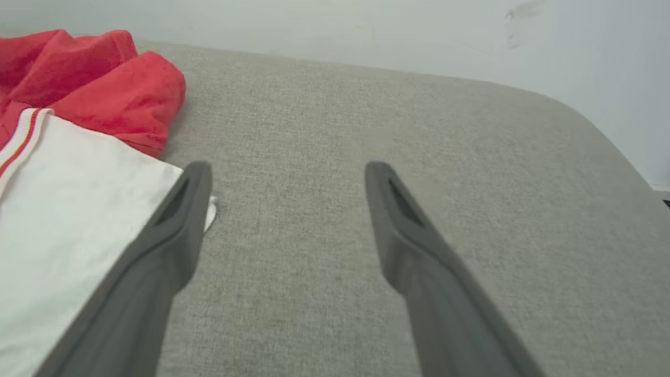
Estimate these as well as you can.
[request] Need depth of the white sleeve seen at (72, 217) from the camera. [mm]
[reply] Roughly 185 mm.
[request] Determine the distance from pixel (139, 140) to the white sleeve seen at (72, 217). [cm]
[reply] Roughly 6.3 cm.
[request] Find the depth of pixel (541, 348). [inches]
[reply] Roughly 8.3 in.
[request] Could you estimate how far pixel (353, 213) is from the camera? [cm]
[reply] Roughly 24.5 cm.
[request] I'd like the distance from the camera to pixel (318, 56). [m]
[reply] Roughly 0.586 m.
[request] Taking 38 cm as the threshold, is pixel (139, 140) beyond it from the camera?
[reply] No.
